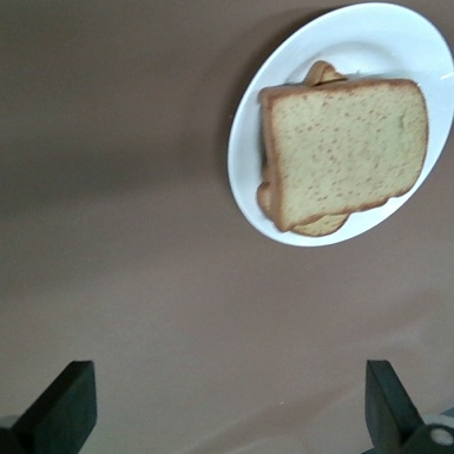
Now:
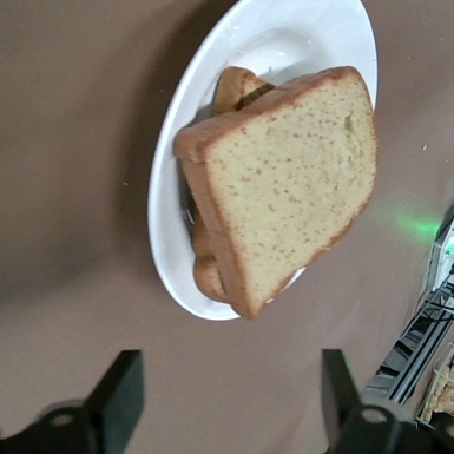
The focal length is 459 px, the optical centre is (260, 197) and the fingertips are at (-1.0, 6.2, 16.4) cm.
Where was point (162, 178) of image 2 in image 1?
[245, 114]
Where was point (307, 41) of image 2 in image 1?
[391, 58]
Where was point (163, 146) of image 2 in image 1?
[249, 92]
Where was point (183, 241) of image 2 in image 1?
[255, 168]
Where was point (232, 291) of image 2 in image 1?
[273, 207]
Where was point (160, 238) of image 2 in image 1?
[236, 157]
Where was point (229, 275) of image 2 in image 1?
[273, 194]
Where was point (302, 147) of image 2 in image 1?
[350, 125]
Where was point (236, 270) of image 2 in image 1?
[277, 191]
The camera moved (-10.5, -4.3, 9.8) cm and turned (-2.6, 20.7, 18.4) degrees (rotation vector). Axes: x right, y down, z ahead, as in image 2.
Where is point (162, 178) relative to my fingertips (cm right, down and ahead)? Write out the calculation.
Same point in image 1: (245, 114)
Lens distortion: small
Without the rotation = (245, 114) rotated by (2.6, -20.7, -18.4) degrees = (38, 122)
Disparity in x = 38 − 162 = -124 px
Pixels from centre = 38 − 260 = -222 px
Depth = (focal length × move right − pixels from centre × move ahead) ÷ disparity = (459 × (-10.5) − (-222) × 9.8) ÷ (-124) = (-4819.5 − (-2175.6)) ÷ (-124) = -2643.9 ÷ (-124) = 21.3 cm
Right of the camera = (x − centre x) × depth ÷ focal length = (162 − 260) × 21.3 ÷ 459 = -4.5 cm
Down from the camera = (y − centre y) × depth ÷ focal length = (178 − 197) × 21.3 ÷ 459 = -0.9 cm
Offset = (right, down, depth) − fingertips = (-4.5, -0.9, 21.3) − (-1.0, 6.2, 16.4) = (-3.5, -7.1, 4.9) cm
Between the fingers? no
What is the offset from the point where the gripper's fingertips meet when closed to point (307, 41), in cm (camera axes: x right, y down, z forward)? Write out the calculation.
Same point in image 1: (391, 58)
Lens distortion: small
Without the rotation = (391, 58) rotated by (2.6, -20.7, -18.4) degrees = (172, 30)
Disparity in x = 172 − 307 = -135 px
Pixels from centre = 172 − 260 = -88 px
Depth = (focal length × move right − pixels from centre × move ahead) ÷ disparity = (459 × (-10.5) − (-88) × 9.8) ÷ (-135) = (-4819.5 − (-862.4)) ÷ (-135) = -3957.1 ÷ (-135) = 29.3 cm
Right of the camera = (x − centre x) × depth ÷ focal length = (307 − 260) × 29.3 ÷ 459 = 3.0 cm
Down from the camera = (y − centre y) × depth ÷ focal length = (41 − 197) × 29.3 ÷ 459 = -10.0 cm
Offset = (right, down, depth) − fingertips = (3.0, -10.0, 29.3) − (-1.0, 6.2, 16.4) = (4.0, -16.2, 12.9) cm
Between the fingers? no
